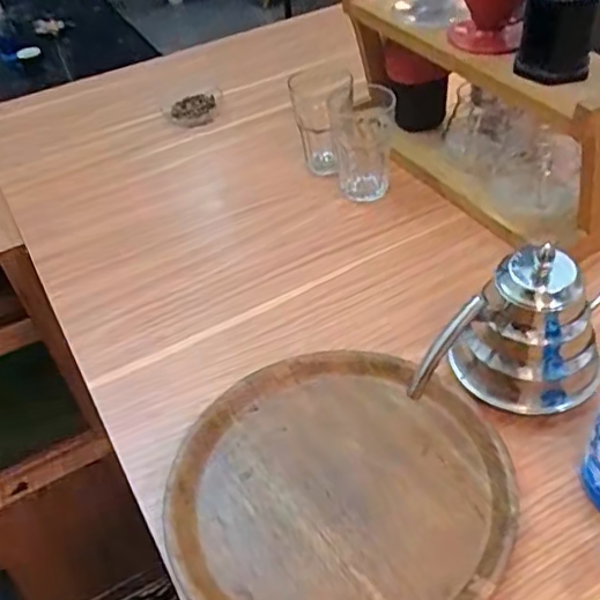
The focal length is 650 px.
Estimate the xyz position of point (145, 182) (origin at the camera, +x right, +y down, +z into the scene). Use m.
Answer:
(-0.238, -0.182, 1.023)

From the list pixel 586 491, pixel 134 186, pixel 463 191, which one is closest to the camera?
pixel 586 491

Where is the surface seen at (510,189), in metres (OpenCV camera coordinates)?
(0.265, -0.140, 0.810)

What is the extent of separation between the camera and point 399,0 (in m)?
0.855

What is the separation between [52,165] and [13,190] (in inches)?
2.81

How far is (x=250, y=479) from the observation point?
0.591 meters

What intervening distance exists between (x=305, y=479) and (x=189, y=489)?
10.4cm

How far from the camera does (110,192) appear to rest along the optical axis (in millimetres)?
998

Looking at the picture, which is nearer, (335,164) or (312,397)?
(312,397)

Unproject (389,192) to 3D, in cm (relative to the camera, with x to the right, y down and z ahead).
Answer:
(12.3, -14.8, 89.3)

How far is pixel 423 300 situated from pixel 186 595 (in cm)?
39.6

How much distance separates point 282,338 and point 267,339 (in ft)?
0.055

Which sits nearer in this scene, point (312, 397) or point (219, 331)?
point (312, 397)

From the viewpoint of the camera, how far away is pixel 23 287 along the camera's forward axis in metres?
0.958

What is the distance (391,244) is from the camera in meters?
0.814

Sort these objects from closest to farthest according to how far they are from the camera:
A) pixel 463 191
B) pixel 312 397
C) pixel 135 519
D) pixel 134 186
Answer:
pixel 312 397, pixel 463 191, pixel 134 186, pixel 135 519

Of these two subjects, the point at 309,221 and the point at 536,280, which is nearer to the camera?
the point at 536,280

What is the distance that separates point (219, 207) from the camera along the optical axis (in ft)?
3.041

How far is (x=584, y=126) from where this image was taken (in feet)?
1.990

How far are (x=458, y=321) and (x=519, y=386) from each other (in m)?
0.103

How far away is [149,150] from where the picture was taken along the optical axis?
1077mm

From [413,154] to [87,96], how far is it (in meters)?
0.668

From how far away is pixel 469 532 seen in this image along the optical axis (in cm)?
52.9
